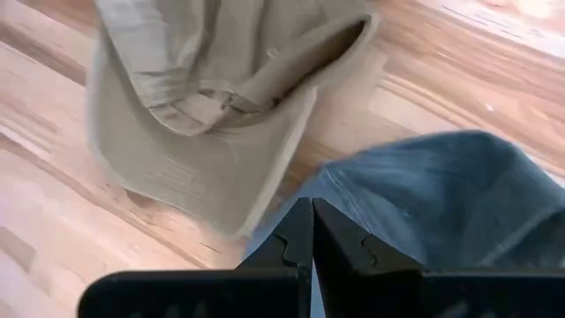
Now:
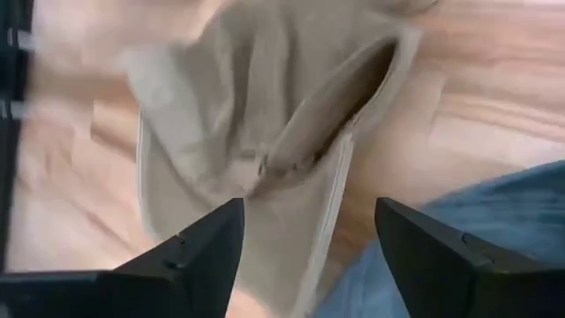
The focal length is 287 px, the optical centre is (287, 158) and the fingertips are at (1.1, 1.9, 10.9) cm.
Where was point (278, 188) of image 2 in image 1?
[234, 126]
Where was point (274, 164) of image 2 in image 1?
[241, 103]
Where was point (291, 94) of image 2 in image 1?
[260, 42]
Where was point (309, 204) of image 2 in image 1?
[267, 140]
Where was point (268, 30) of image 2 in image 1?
out of view
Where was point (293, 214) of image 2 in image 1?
[250, 147]
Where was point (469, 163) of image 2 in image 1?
[390, 127]
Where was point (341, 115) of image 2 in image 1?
[304, 71]
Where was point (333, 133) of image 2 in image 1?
[294, 85]
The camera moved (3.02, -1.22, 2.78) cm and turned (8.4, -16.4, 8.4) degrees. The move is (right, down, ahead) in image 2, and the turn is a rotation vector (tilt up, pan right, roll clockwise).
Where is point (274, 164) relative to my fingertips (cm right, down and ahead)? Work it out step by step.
Same point in image 1: (241, 103)
Lens distortion: small
Corrected for the turn = (241, 103) rotated by (-8.4, 16.4, -8.4) degrees = (319, 147)
Disparity in x = 319 − 274 = 45 px
Pixels from centre = 319 − 287 = 32 px
Depth = (focal length × move right − pixels from centre × move ahead) ÷ disparity = (287 × 3.02 − 32 × 2.78) ÷ 45 = (866.74 − 88.96) ÷ 45 = 777.78 ÷ 45 = 17.3 cm
Right of the camera = (x − centre x) × depth ÷ focal length = (274 − 287) × 17.3 ÷ 287 = -0.8 cm
Down from the camera = (y − centre y) × depth ÷ focal length = (164 − 158) × 17.3 ÷ 287 = 0.4 cm
Offset = (right, down, depth) − fingertips = (-0.8, 0.4, 17.3) − (1.1, 1.9, 10.9) = (-1.9, -1.5, 6.4) cm
Between the fingers? no
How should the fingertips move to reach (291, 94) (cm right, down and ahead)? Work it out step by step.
Same point in image 1: (260, 42)
Lens distortion: small
Corrected for the turn = (260, 42) rotated by (-8.4, 16.4, -8.4) degrees = (329, 87)
Disparity in x = 329 − 291 = 38 px
Pixels from centre = 329 − 287 = 42 px
Depth = (focal length × move right − pixels from centre × move ahead) ÷ disparity = (287 × 3.02 − 42 × 2.78) ÷ 38 = (866.74 − 116.76) ÷ 38 = 749.98 ÷ 38 = 19.7 cm
Right of the camera = (x − centre x) × depth ÷ focal length = (291 − 287) × 19.7 ÷ 287 = 0.3 cm
Down from the camera = (y − centre y) × depth ÷ focal length = (94 − 158) × 19.7 ÷ 287 = -4.4 cm
Offset = (right, down, depth) − fingertips = (0.3, -4.4, 19.7) − (1.1, 1.9, 10.9) = (-0.8, -6.3, 8.8) cm
Between the fingers? no
